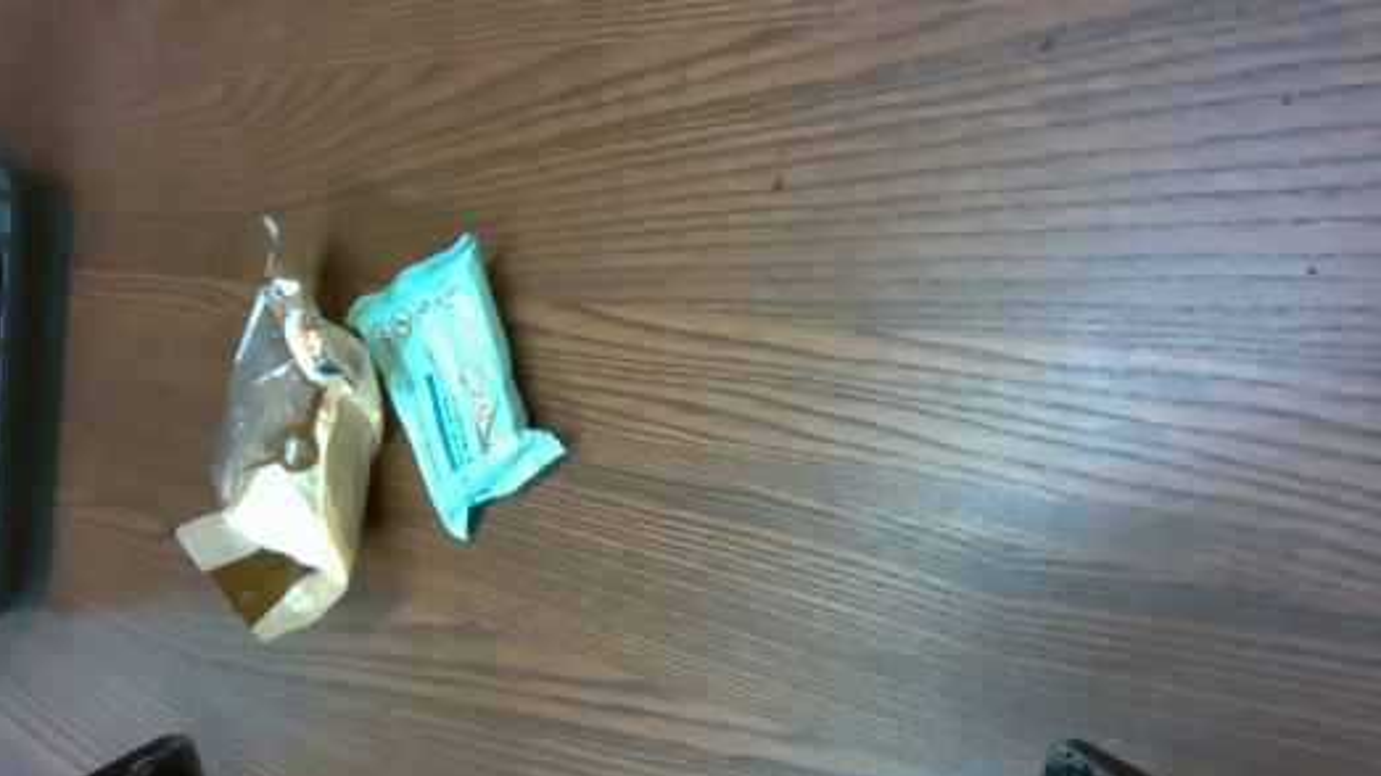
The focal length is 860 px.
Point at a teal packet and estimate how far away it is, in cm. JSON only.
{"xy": [426, 325], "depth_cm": 40.6}
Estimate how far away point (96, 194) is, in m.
0.612
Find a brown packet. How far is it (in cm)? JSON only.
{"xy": [273, 545], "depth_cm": 41.7}
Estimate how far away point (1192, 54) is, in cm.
28.1
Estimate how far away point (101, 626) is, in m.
0.610
